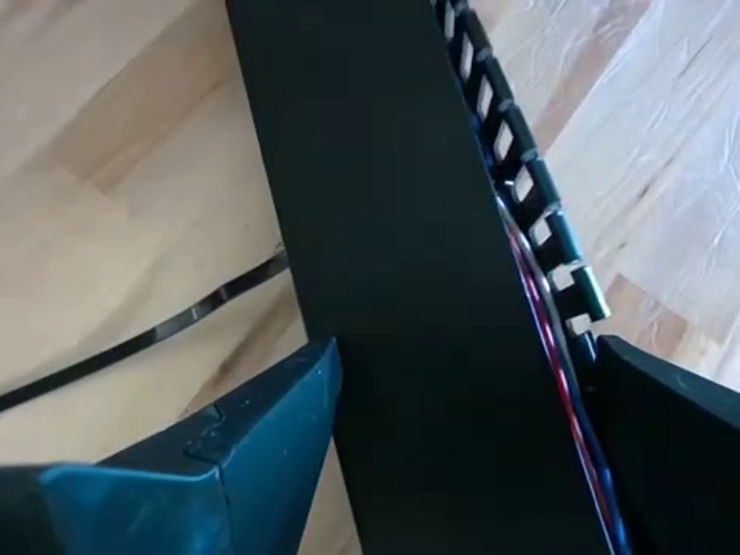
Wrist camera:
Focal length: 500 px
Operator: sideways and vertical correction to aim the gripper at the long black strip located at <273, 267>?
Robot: left 58 mm, up 3 mm
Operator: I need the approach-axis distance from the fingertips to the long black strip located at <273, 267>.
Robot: 54 mm
